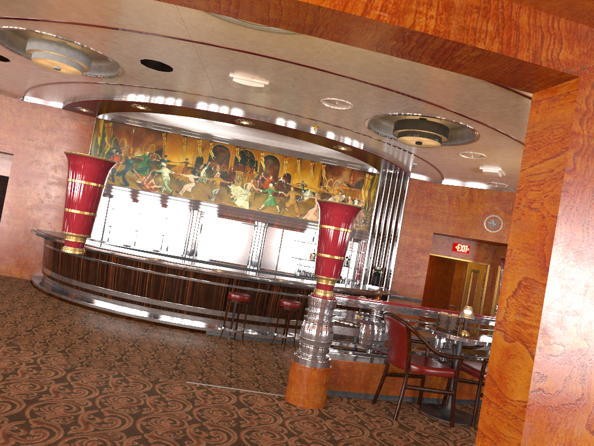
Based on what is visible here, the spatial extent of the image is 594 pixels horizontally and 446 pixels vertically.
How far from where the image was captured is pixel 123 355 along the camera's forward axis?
6057mm

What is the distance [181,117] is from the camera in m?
10.6

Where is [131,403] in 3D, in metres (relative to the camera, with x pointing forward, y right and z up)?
(3.43, -1.10, -1.16)

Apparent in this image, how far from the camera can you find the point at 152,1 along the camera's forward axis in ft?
15.5

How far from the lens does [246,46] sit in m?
5.42

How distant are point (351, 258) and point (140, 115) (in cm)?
559

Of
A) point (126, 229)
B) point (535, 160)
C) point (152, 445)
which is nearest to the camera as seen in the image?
point (535, 160)

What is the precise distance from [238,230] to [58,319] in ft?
15.6

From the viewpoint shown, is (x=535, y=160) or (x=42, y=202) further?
(x=42, y=202)

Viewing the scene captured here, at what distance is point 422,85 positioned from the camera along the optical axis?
5.65 metres

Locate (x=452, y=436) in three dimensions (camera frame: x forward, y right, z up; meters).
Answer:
(3.93, 1.19, -1.58)

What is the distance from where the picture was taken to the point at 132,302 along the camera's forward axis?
27.5ft

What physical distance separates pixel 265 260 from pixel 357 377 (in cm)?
712

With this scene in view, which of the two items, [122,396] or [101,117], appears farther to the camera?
[101,117]

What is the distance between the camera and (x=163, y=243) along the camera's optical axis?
1126 cm

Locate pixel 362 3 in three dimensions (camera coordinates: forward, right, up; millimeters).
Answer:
(1791, 227, 789)

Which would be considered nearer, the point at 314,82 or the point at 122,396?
the point at 122,396

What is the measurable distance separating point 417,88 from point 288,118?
2853 mm

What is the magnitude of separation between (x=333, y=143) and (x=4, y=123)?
21.7 ft

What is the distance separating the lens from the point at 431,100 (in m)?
6.12

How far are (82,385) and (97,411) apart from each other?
0.49m

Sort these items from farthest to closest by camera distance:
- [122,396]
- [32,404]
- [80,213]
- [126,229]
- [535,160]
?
[126,229] → [80,213] → [122,396] → [32,404] → [535,160]

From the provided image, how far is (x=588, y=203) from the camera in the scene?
199 cm
